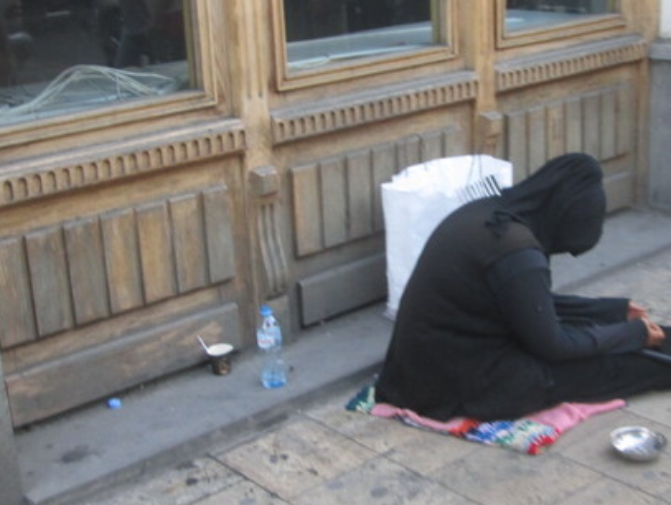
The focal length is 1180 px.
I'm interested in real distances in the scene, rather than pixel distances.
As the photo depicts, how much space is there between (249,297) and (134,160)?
0.78 m

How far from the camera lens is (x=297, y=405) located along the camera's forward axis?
4.21m

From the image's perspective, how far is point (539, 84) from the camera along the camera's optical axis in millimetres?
5451

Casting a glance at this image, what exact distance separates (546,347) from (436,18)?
1.87 metres

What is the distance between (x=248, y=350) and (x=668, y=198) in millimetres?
2666

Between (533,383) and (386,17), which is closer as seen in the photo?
(533,383)

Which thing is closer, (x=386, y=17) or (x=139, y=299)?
(x=139, y=299)

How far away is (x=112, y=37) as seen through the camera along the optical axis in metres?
4.14

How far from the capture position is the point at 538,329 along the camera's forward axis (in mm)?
3776

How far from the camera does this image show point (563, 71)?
18.0 feet

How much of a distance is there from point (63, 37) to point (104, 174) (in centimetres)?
50

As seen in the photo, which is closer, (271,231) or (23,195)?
(23,195)

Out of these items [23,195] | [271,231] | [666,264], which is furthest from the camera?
[666,264]

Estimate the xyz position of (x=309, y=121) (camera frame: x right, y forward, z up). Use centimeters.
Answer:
(-10, 450, 50)

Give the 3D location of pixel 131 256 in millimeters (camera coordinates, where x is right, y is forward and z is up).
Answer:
(-707, 4122, -14)

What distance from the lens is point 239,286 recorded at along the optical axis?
14.7 feet

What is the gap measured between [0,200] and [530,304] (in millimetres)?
1701

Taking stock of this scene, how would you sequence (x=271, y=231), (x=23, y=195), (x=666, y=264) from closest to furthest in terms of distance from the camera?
1. (x=23, y=195)
2. (x=271, y=231)
3. (x=666, y=264)

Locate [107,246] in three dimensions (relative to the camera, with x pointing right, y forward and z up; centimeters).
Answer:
(-77, 405, 2)

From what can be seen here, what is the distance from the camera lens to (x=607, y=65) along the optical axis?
575 cm

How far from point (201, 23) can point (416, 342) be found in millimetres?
1375

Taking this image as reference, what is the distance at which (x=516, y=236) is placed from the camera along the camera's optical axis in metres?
3.76

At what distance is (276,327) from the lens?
4.38m
